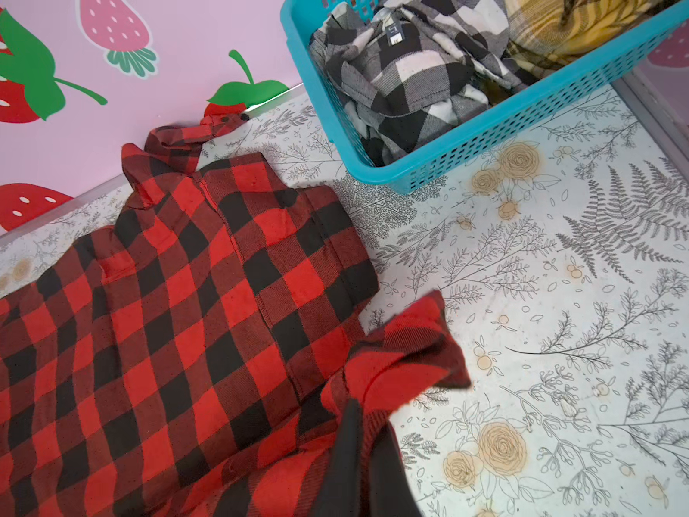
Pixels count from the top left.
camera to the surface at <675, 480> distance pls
I'd say 20.6 cm.
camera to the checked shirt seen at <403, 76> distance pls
I'd say 24.9 cm.
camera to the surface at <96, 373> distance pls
I'd say 38.9 cm.
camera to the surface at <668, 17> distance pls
I'd say 19.2 cm.
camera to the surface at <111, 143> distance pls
I'd say 48.3 cm.
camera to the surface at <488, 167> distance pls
I'd say 31.4 cm.
